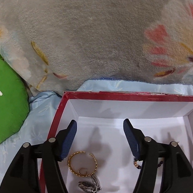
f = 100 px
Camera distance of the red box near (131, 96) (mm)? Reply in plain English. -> The camera is separated from the red box near (131, 96) by 150 millimetres.
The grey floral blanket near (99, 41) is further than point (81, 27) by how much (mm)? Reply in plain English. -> Relative to point (81, 27), the grey floral blanket near (99, 41) is further back by 21 millimetres.
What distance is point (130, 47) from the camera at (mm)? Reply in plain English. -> The depth of point (130, 47) is 152 millimetres.
